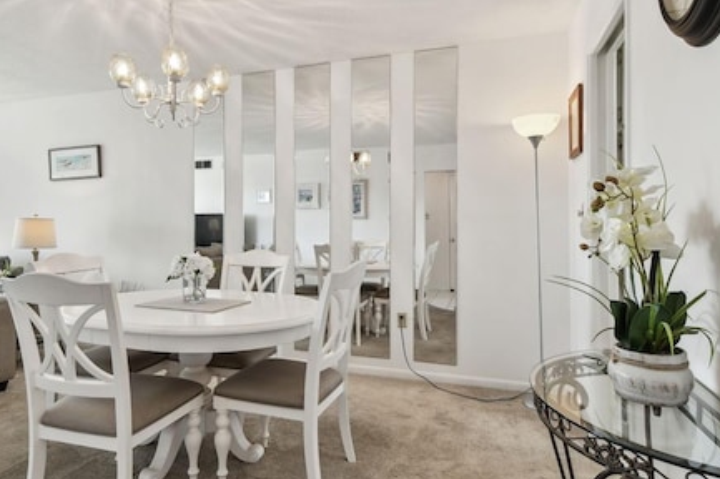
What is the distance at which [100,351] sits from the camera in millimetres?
2270

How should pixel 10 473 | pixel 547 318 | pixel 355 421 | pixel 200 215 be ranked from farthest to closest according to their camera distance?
pixel 200 215, pixel 547 318, pixel 355 421, pixel 10 473

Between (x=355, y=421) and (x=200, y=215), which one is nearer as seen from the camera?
(x=355, y=421)

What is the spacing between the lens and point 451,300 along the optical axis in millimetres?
3525

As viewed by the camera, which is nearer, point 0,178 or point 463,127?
point 463,127

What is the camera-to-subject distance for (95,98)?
434 cm

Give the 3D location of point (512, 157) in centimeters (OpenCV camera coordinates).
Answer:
(102, -56, 337)

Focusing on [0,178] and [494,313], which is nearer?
[494,313]

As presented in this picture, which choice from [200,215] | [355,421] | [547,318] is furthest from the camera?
[200,215]

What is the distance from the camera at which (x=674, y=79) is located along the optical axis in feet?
4.60

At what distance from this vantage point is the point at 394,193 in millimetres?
3590

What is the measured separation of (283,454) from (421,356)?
1.52m

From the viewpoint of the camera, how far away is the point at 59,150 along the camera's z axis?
449 centimetres

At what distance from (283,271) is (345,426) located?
1.01 meters

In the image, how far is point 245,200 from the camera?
3.94 metres

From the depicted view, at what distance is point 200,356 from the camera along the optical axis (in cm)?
222

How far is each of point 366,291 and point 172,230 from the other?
1.87 m

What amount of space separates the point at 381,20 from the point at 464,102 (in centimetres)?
86

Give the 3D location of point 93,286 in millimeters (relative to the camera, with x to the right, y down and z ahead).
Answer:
(-815, 144, 1418)

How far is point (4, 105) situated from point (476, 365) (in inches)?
203

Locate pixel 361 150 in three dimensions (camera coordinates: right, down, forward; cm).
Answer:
(0, -67, 365)

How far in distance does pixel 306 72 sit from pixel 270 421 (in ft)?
8.39

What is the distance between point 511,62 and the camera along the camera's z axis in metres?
3.34
